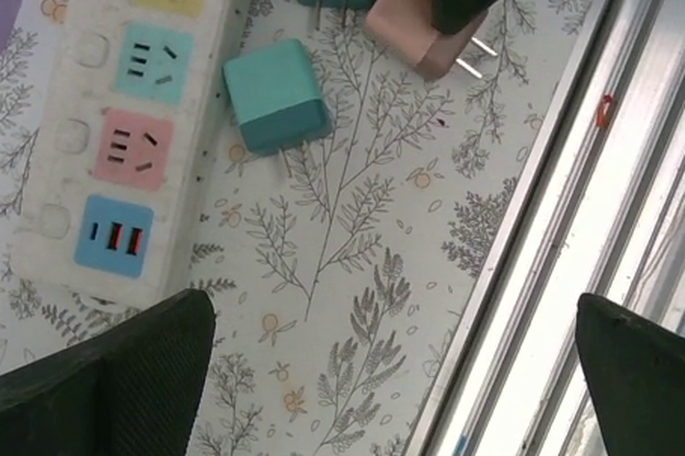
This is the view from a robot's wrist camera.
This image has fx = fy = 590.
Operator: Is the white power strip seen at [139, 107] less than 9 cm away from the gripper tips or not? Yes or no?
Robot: no
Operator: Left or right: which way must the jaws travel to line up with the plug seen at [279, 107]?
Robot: Left for the plug seen at [279, 107].
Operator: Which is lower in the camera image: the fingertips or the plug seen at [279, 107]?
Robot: The fingertips are lower in the camera image.
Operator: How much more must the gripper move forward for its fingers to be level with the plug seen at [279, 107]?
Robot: Roughly 14.0 cm ahead of the tips.
